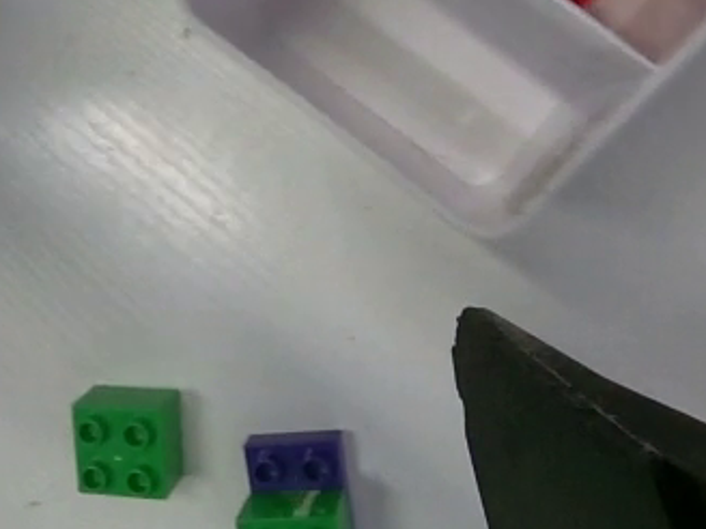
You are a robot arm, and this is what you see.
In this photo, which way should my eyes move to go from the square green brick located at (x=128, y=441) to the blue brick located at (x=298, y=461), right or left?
right

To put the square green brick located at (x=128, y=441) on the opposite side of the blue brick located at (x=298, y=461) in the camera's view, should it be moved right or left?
right

